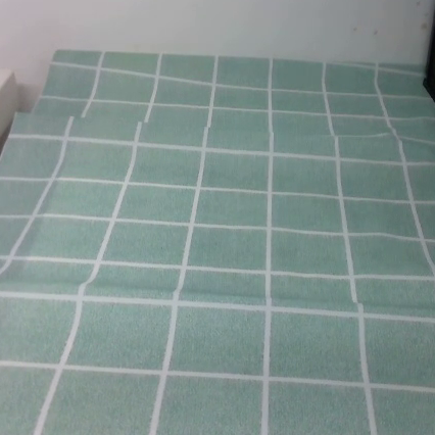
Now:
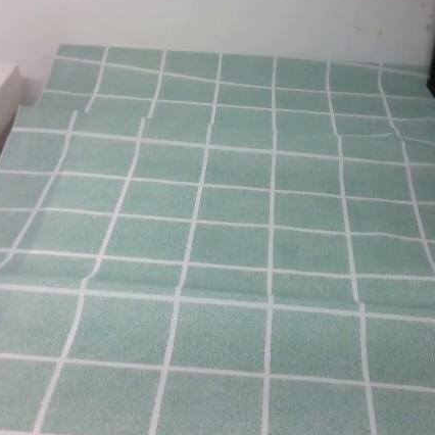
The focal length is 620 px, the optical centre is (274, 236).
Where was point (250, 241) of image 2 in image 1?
[248, 244]
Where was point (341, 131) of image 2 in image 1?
[338, 131]
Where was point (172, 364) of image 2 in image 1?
[171, 368]
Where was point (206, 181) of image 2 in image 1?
[204, 184]
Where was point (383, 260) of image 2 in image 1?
[381, 261]
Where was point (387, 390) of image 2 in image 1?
[387, 391]
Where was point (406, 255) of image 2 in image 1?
[405, 255]
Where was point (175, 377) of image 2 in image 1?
[174, 382]
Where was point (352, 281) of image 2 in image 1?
[351, 282]
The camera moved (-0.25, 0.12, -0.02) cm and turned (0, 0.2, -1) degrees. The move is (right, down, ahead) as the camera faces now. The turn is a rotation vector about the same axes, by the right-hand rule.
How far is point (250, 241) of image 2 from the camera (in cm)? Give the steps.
Same point in image 1: (248, 244)
Lens distortion: small
With the camera's turn undone = (248, 244) rotated by (0, -0.2, 1) degrees = (246, 244)
Parallax in x = 246 − 250 = -4 px, too small to triangulate
Depth ≈ 38.5 cm
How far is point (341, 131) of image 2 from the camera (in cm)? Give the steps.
Same point in image 1: (338, 131)
Lens distortion: small
With the camera's turn undone = (338, 131) rotated by (0, -0.2, 1) degrees = (338, 132)
Parallax in x = 338 − 341 = -3 px, too small to triangulate
Depth ≈ 51.0 cm
